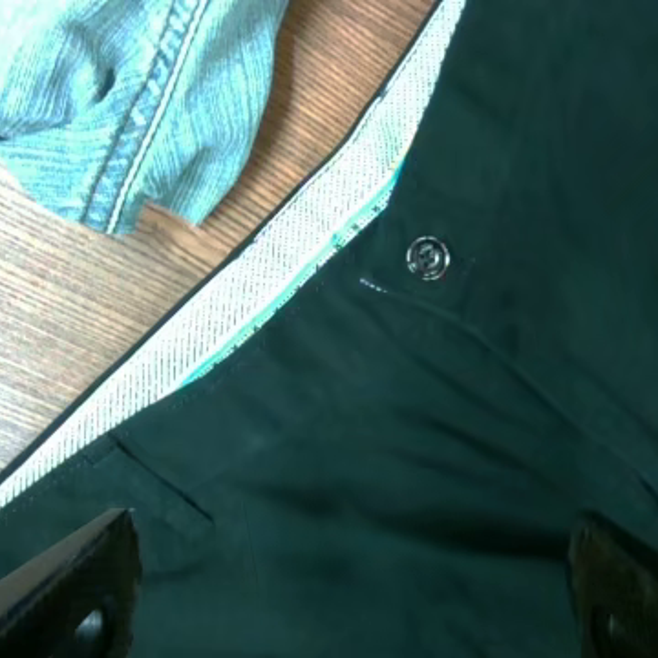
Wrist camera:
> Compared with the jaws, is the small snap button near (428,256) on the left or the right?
right
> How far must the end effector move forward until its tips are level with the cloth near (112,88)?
approximately 3.9 in
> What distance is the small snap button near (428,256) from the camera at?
approximately 8.3 in
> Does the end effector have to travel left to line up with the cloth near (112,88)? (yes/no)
yes
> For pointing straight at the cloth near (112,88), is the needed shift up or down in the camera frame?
up
